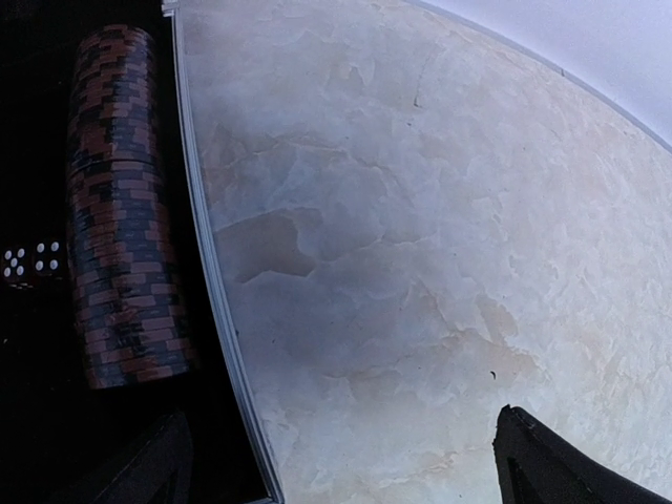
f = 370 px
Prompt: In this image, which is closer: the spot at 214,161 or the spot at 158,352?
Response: The spot at 158,352

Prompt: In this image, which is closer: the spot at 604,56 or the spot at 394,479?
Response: The spot at 394,479

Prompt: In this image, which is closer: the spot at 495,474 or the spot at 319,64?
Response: The spot at 495,474

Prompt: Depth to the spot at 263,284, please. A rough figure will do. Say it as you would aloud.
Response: Fifteen centimetres

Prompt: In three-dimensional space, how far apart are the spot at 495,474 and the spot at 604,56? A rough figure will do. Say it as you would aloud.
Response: Thirty-two centimetres

